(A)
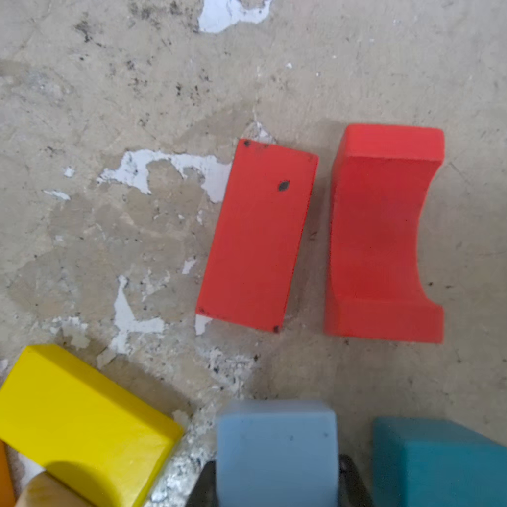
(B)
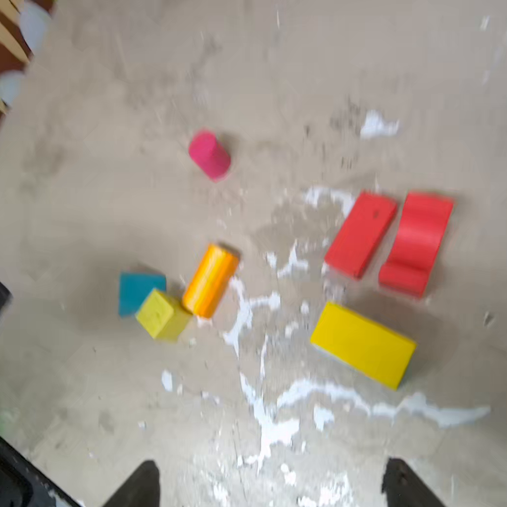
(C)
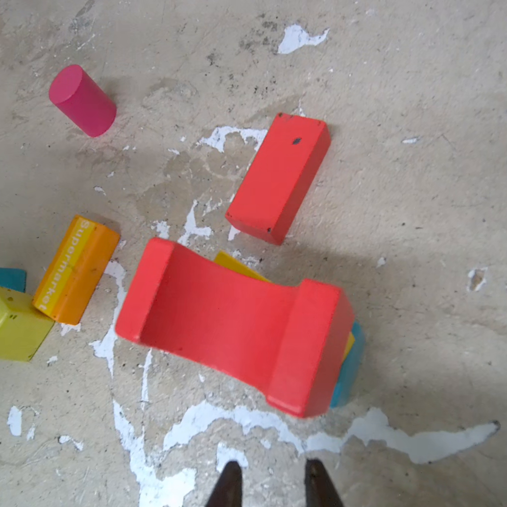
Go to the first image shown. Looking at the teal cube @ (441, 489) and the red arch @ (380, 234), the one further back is the red arch.
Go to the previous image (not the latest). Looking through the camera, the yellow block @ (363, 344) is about 19.9 centimetres away.
